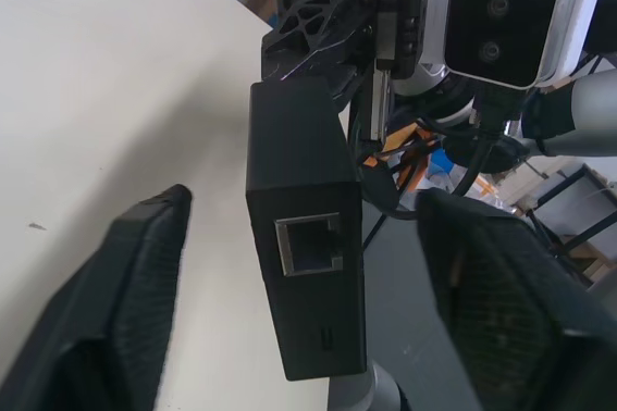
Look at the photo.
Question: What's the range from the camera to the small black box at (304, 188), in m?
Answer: Close to 0.076 m.

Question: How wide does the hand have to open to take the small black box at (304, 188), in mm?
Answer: My estimate is 20 mm.

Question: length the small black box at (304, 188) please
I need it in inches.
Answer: It measures roughly 2.8 in.

